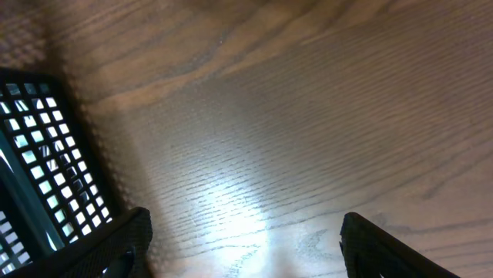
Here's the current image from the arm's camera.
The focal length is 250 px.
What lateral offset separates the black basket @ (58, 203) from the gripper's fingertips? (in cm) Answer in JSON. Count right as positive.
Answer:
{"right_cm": -14.1}
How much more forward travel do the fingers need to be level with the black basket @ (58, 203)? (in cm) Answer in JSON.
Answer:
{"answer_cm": 7.7}
